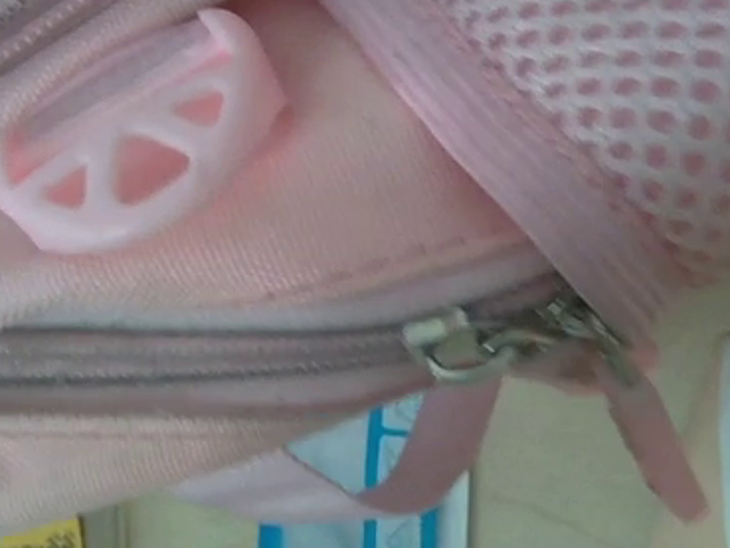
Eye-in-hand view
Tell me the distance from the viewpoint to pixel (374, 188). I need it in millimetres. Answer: 82 millimetres
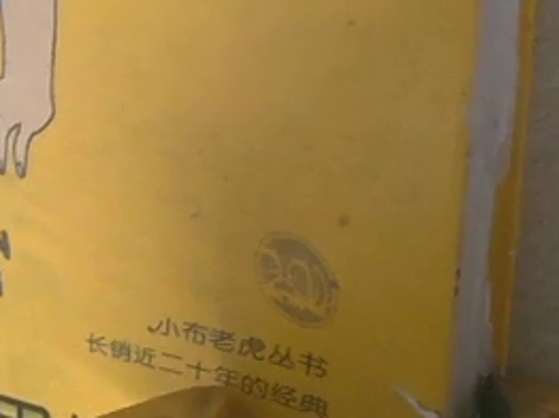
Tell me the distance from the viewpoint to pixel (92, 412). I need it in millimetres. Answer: 115 millimetres
